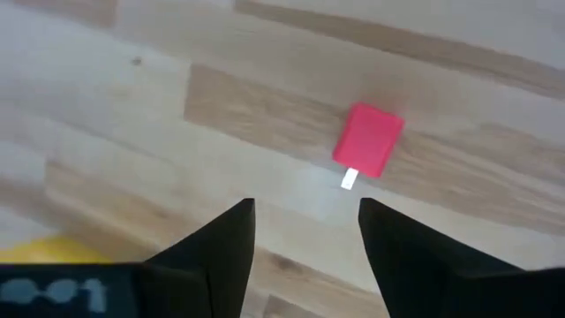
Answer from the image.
Prompt: Which way, right or left, should you tell someone standing behind the camera and facing the same way to turn so the pink-red block @ (x=368, y=140) is straight ahead?
Response: Right.

Prompt: Seen through the front of a slide of this image, which side holds the pink-red block @ (x=368, y=140), left or right?
Response: Right.

